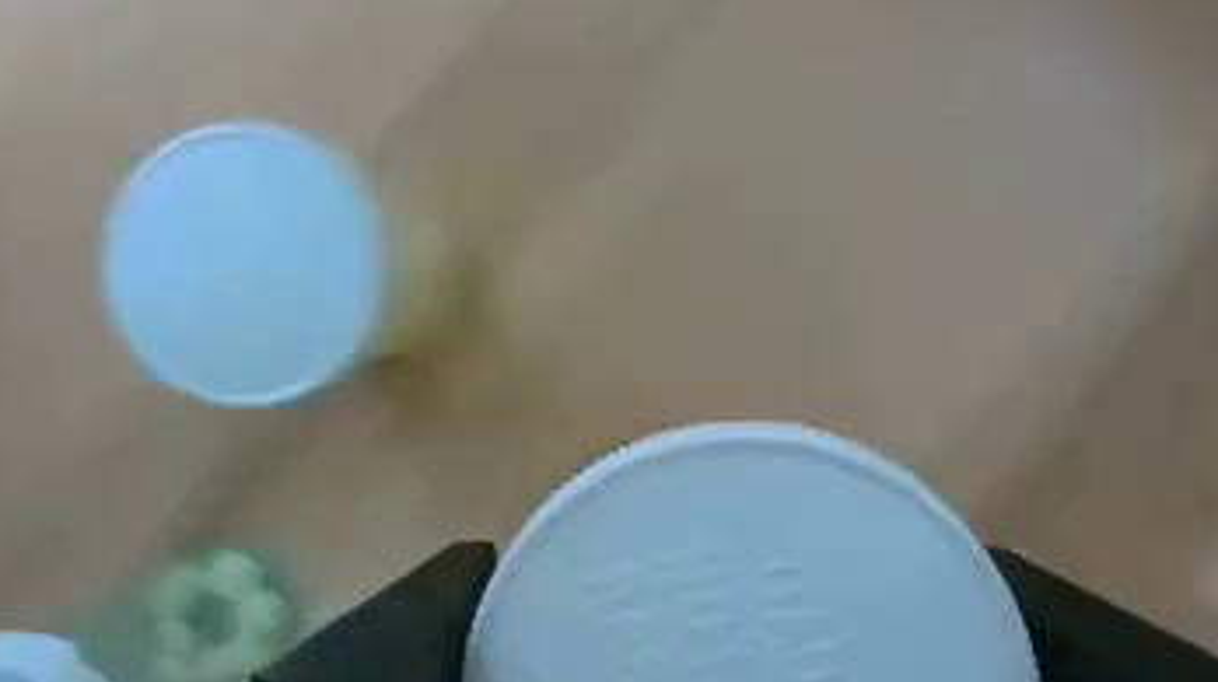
How wide is the white cap, so I know how far to open the claw (cm)? Roughly is fine.
about 3 cm

What's the distance from my viewpoint to the white cap (cm)? Roughly is fine.
about 11 cm

